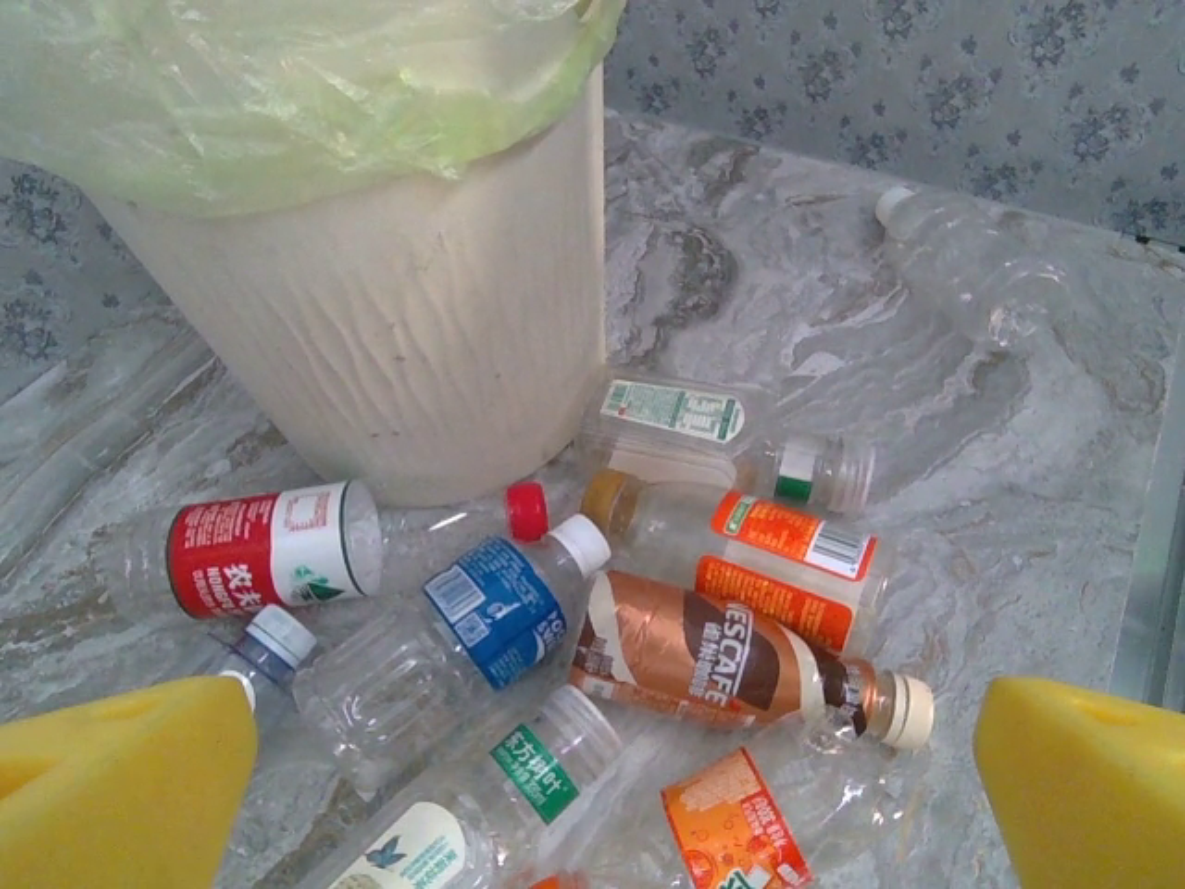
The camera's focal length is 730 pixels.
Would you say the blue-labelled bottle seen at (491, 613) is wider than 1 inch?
yes

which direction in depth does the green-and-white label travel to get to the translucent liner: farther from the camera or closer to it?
closer

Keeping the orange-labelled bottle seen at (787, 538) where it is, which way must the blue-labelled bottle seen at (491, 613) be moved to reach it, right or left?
right

